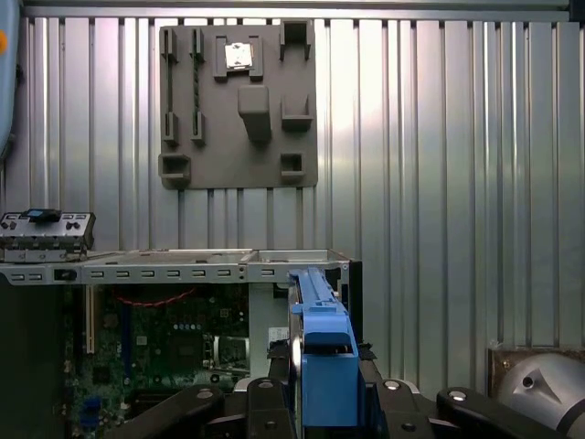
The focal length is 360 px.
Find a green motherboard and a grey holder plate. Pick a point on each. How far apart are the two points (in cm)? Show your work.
Green motherboard: at (163, 338), depth ≈ 46.6 cm
Grey holder plate: at (214, 91), depth ≈ 47.7 cm
Difference in the image plane ≈ 33.0 cm
Depth difference = 47.7 - 46.6 = 1.1 cm
Straight-line distance = sqrt(difference in the image plane^2 + depth difference^2) = sqrt(33.0^2 + 1.1^2) = 33.0 cm
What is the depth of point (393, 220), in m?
0.493
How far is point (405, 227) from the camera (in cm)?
49.3
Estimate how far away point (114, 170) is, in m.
0.481
